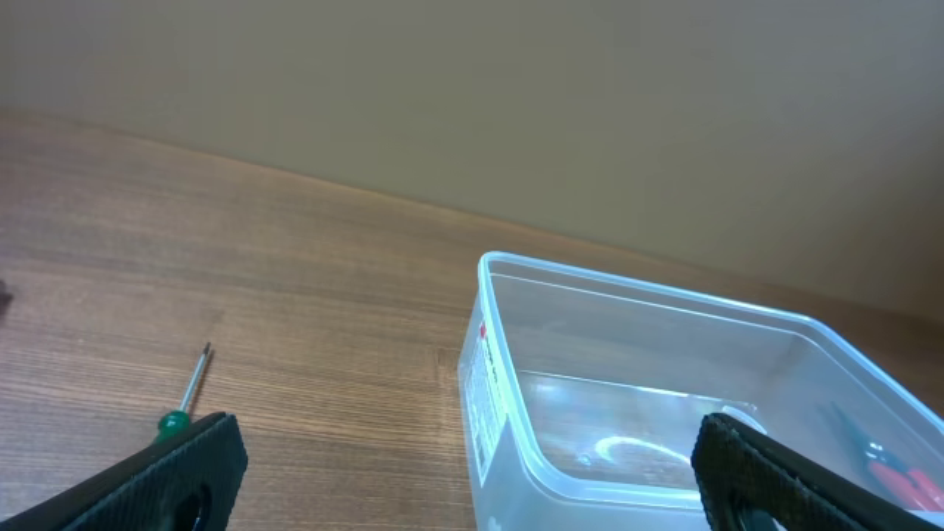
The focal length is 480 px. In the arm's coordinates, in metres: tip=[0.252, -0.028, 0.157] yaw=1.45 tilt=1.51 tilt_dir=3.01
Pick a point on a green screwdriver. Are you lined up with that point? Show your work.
Green screwdriver: at (168, 421)
Spot straight below the gripper: below the image
Gap right in the image ≈ -0.121 m
Gap up in the image ≈ 0.114 m
Image right, in the arm's axes = (cos(yaw), sin(yaw)) = (cos(1.45), sin(1.45)) = (0.121, 0.993)
Image up, in the arm's axes = (-sin(yaw), cos(yaw)) = (-0.993, 0.121)
Move = gap right × image right + gap up × image up = -0.121 × (0.121, 0.993) + 0.114 × (-0.993, 0.121) = (-0.128, -0.106) m
Target = tip + move = (0.252, -0.028) + (-0.128, -0.106) = (0.124, -0.134) m
Distance to move = √((-0.128)² + (-0.106)²) = 0.166 m
Lined up (within 0.02 m)? 0.166 ≥ 0.02, so no
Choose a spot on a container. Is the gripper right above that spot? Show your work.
Container: at (608, 356)
Spot straight below the gripper: below the image
Gap right in the image ≈ 0.158 m
Gap up in the image ≈ 0.240 m
Image right, in the arm's axes = (cos(yaw), sin(yaw)) = (cos(1.45), sin(1.45)) = (0.121, 0.993)
Image up, in the arm's axes = (-sin(yaw), cos(yaw)) = (-0.993, 0.121)
Move = gap right × image right + gap up × image up = 0.158 × (0.121, 0.993) + 0.240 × (-0.993, 0.121) = (-0.219, 0.186) m
Target = tip + move = (0.252, -0.028) + (-0.219, 0.186) = (0.033, 0.158) m
Distance to move = √((-0.219)² + 0.186²) = 0.287 m
Lined up (within 0.02 m)? 0.287 ≥ 0.02, so no
